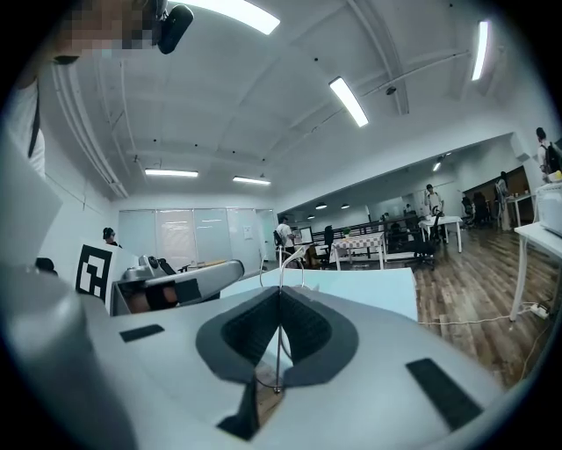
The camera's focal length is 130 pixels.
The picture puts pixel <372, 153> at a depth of 9 ft.
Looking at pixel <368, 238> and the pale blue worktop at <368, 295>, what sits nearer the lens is the pale blue worktop at <368, 295>.
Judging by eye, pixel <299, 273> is 3 ft from the camera.
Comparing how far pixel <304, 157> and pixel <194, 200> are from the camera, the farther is pixel <304, 157>.
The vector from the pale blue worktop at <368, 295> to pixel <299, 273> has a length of 2 ft.
